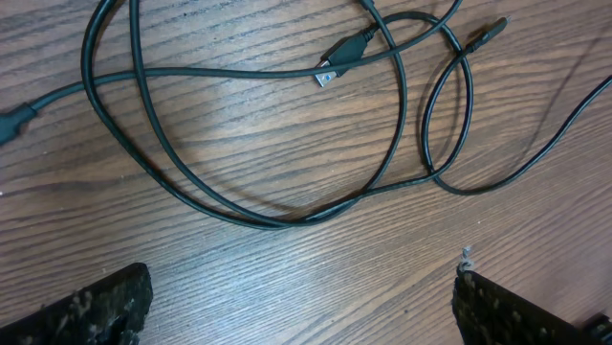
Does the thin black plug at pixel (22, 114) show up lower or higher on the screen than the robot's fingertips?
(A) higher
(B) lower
A
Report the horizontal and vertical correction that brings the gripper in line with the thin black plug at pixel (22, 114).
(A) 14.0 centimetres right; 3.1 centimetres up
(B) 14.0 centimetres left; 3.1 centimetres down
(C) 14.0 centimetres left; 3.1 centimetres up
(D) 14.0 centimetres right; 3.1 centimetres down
C
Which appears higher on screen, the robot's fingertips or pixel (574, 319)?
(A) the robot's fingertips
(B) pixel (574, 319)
A
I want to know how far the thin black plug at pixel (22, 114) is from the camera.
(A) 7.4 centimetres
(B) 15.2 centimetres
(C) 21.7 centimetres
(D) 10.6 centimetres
B
